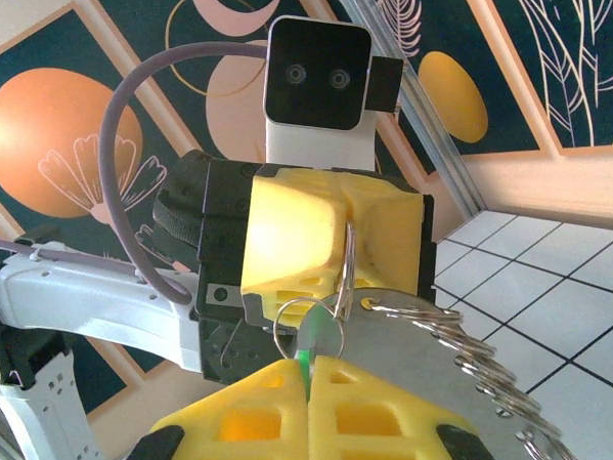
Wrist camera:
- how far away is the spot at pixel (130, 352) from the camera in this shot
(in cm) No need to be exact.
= 78
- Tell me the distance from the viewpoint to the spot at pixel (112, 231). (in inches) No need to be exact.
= 30
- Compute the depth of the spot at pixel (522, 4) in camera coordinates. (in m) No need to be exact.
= 0.48
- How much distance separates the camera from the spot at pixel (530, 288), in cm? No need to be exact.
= 53
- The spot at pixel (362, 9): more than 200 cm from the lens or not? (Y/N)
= N
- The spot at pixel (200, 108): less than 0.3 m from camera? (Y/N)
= N
